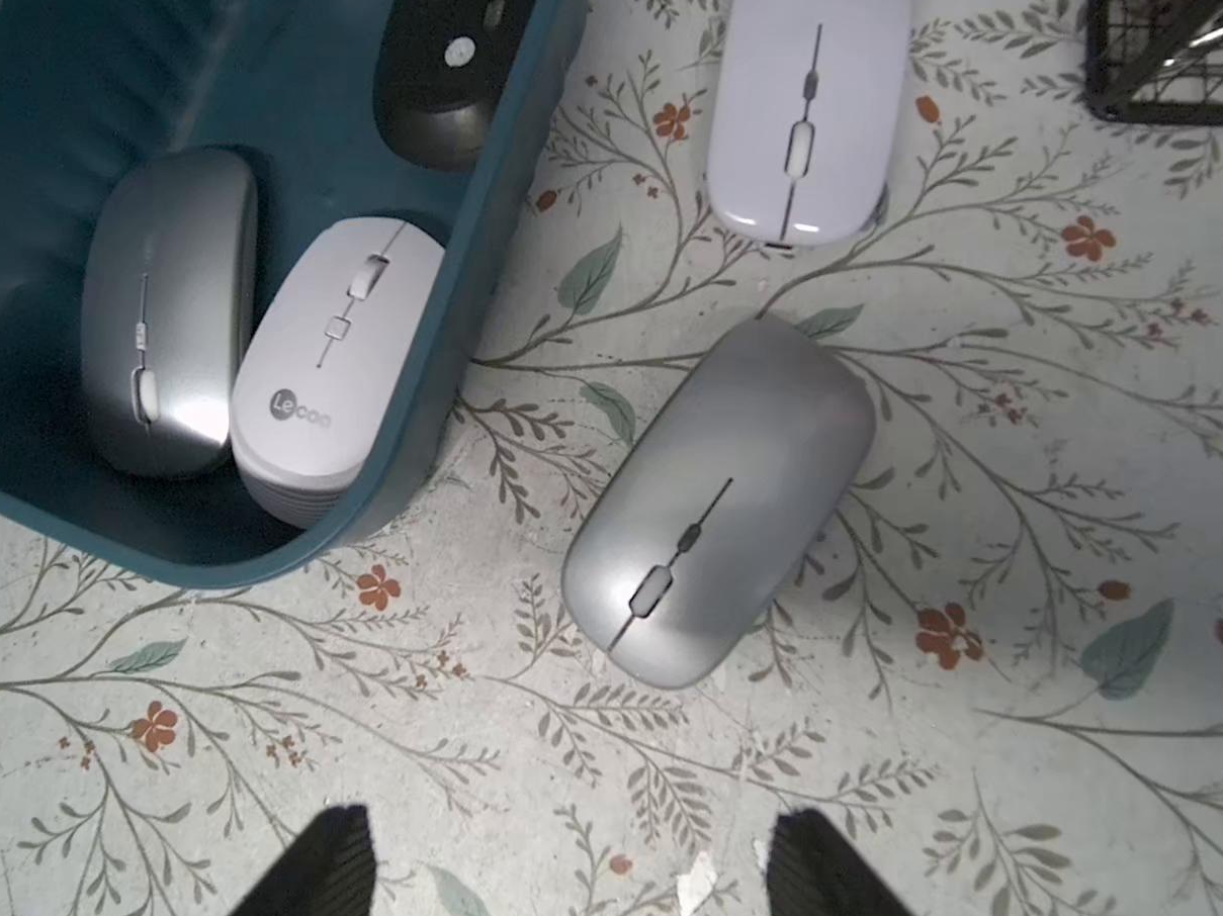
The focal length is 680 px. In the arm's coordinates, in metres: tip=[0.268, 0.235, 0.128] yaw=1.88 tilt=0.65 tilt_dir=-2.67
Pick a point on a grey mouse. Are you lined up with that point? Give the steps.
Grey mouse: at (710, 513)
Spot straight below the gripper: (630, 706)
Offset right in the picture ≈ 0.024 m
Offset up in the picture ≈ 0.054 m
Picture right, in the arm's axes = (cos(yaw), sin(yaw)) = (cos(1.88), sin(1.88)) = (-0.304, 0.953)
Picture up, in the arm's axes = (-sin(yaw), cos(yaw)) = (-0.953, -0.304)
Move = offset right × picture right + offset up × picture up = 0.024 × (-0.304, 0.953) + 0.054 × (-0.953, -0.304) = (-0.059, 0.006) m
Goal = tip + move = (0.268, 0.235) + (-0.059, 0.006) = (0.209, 0.241) m
Distance to move = √((-0.059)² + 0.006²) = 0.059 m
Lined up (within 0.02 m)? 0.059 ≥ 0.02, so no
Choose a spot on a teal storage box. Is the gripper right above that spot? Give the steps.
Teal storage box: at (191, 3)
Spot straight below the gripper: (630, 706)
Offset right in the picture ≈ -0.159 m
Offset up in the picture ≈ 0.229 m
Picture right, in the arm's axes = (cos(yaw), sin(yaw)) = (cos(1.88), sin(1.88)) = (-0.304, 0.953)
Picture up, in the arm's axes = (-sin(yaw), cos(yaw)) = (-0.953, -0.304)
Move = offset right × picture right + offset up × picture up = -0.159 × (-0.304, 0.953) + 0.229 × (-0.953, -0.304) = (-0.170, -0.221) m
Goal = tip + move = (0.268, 0.235) + (-0.170, -0.221) = (0.098, 0.014) m
Distance to move = √((-0.170)² + (-0.221)²) = 0.279 m
Lined up (within 0.02 m)? 0.279 ≥ 0.02, so no
